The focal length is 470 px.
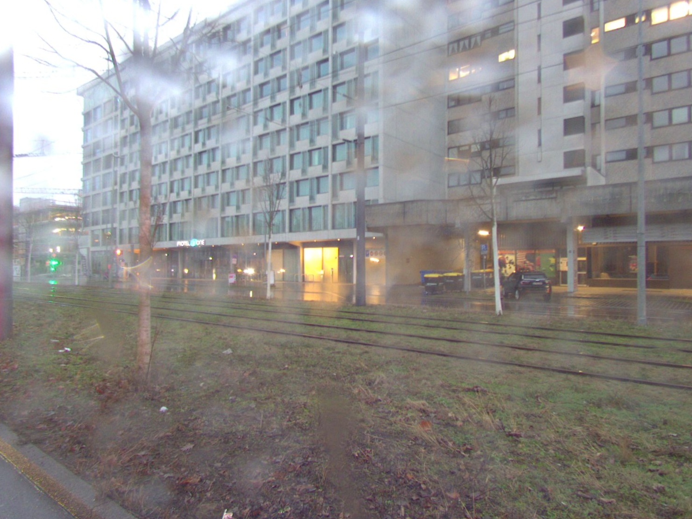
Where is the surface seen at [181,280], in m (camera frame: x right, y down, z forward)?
(-22.83, 2.76, 63.52)

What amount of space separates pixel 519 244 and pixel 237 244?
1176 inches

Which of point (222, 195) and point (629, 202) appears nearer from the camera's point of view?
point (629, 202)

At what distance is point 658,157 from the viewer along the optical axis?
129 ft

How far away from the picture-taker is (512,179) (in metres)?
39.3

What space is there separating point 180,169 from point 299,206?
22.7 m

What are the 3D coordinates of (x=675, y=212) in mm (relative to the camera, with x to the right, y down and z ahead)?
(21760, -3065, 32487)

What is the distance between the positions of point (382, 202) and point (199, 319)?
30.7m

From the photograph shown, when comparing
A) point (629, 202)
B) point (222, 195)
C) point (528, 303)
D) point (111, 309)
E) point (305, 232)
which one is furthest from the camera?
point (222, 195)

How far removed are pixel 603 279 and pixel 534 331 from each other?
29988mm

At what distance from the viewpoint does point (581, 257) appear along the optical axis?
4007 cm

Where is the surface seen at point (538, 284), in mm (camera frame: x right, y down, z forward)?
(10578, 1335, 26550)

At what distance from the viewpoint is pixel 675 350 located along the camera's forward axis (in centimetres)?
808

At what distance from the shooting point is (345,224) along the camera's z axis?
142 feet

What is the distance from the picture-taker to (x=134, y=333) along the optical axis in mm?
9583

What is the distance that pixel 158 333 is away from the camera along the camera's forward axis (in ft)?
31.6

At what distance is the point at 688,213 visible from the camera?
33.1 meters

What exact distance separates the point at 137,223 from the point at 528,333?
67436 mm

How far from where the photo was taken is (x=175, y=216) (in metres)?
61.2

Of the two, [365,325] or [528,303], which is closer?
[365,325]

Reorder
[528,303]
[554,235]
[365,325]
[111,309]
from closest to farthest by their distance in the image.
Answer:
[365,325], [111,309], [528,303], [554,235]

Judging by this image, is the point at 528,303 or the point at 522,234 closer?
the point at 528,303

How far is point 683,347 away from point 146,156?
69.0 metres
